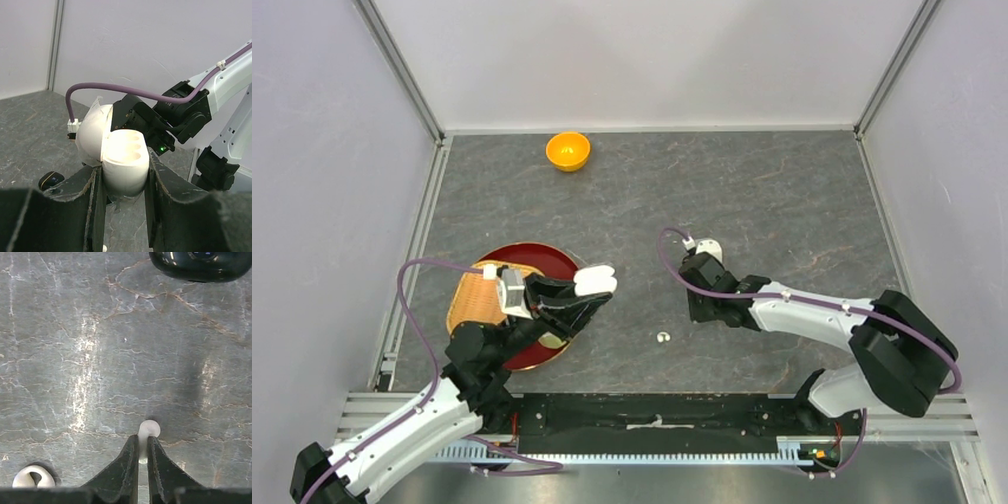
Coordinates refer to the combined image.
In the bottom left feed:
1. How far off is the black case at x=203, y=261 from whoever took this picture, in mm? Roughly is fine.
The black case at x=203, y=261 sits about 118 mm away.
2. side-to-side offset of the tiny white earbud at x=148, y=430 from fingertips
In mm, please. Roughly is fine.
Roughly 3 mm right.
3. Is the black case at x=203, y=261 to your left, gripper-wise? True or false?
false
